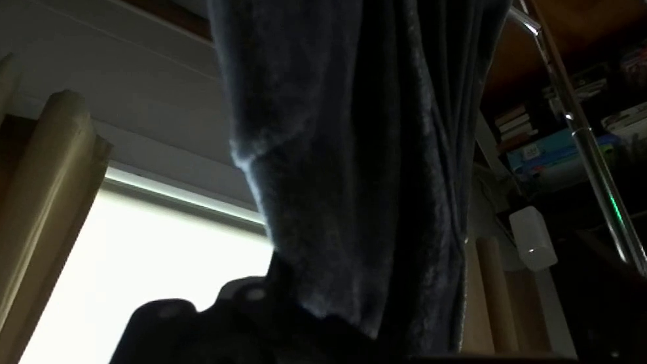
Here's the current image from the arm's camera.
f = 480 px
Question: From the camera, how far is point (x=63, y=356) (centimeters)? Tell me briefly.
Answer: About 103.0 cm.

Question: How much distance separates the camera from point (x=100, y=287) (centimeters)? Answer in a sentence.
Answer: It's roughly 113.7 cm from the lens.

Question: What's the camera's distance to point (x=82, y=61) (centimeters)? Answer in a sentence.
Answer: The depth is 149.1 cm.

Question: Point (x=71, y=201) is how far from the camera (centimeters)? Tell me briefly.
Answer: Roughly 106.0 cm.

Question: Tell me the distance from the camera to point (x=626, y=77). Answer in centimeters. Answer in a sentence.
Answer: It's roughly 177.4 cm from the lens.

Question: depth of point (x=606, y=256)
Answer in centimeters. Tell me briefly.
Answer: Around 13.4 cm.

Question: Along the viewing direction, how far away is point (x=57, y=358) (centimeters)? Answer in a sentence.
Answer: That's 102.1 cm.

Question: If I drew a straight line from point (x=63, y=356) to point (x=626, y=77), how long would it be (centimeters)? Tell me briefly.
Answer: About 199.3 cm apart.

